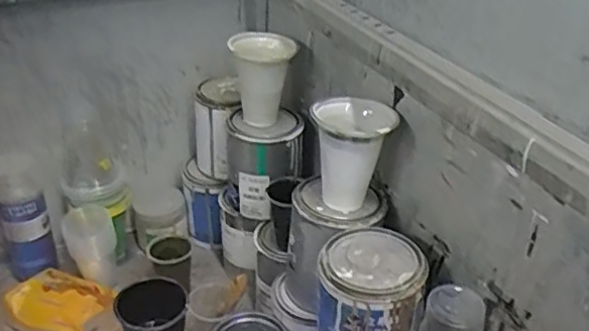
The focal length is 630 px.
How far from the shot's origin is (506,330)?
0.58 metres

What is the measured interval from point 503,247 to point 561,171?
14.0 centimetres

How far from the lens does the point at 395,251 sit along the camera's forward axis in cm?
64.7

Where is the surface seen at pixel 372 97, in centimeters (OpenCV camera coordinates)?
(9.2, -8.0, 74.6)

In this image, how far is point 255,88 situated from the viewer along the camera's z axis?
84.3 cm

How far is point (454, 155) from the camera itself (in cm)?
60.7

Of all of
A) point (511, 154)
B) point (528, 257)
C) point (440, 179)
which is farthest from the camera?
point (440, 179)

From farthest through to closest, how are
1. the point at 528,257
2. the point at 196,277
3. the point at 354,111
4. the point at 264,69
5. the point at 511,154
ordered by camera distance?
the point at 196,277 → the point at 264,69 → the point at 354,111 → the point at 528,257 → the point at 511,154

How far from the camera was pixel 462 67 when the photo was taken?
0.54 metres

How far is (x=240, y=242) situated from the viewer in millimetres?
947

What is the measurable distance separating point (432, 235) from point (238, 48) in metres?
0.35

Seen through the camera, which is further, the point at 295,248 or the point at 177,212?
the point at 177,212

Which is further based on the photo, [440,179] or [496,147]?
[440,179]

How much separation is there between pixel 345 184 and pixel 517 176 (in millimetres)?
199

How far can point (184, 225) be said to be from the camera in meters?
1.03

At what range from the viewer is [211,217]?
39.90 inches

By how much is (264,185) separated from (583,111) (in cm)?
46.3

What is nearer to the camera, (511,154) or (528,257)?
(511,154)

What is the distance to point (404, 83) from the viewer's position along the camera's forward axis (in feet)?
1.93

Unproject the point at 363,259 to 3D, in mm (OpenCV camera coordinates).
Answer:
(69, 94, 632)

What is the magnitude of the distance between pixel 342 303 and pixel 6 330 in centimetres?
55.5

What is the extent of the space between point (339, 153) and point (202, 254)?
0.48 metres

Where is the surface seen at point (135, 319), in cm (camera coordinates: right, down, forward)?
(-18.6, 18.0, 73.8)
